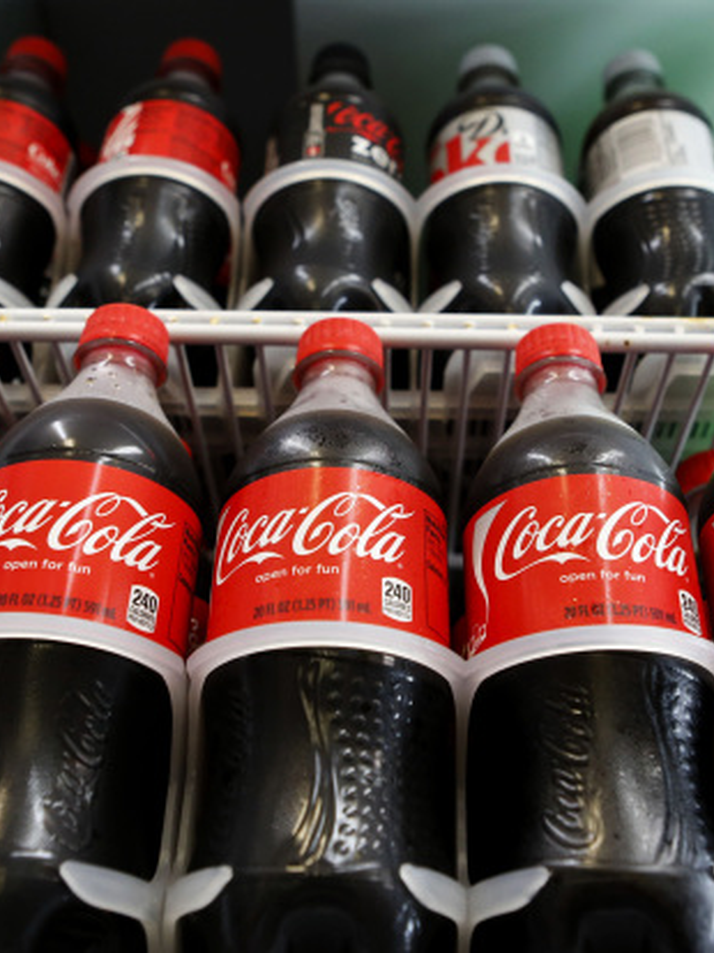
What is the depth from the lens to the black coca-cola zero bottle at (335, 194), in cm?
46.2
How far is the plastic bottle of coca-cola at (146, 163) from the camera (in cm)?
46.0
